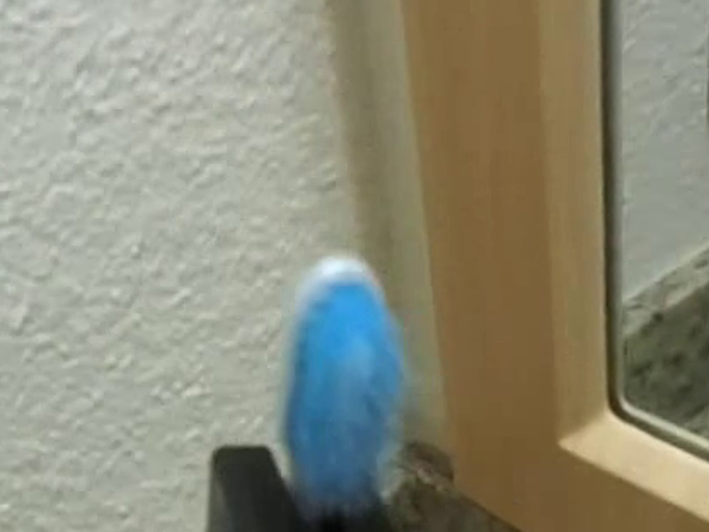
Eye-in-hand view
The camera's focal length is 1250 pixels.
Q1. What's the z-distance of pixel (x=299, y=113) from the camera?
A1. roughly 18.3 inches

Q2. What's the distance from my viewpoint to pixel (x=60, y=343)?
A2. roughly 16.8 inches

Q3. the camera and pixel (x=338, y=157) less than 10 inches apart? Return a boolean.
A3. false

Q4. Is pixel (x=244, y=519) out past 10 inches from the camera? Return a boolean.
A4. false

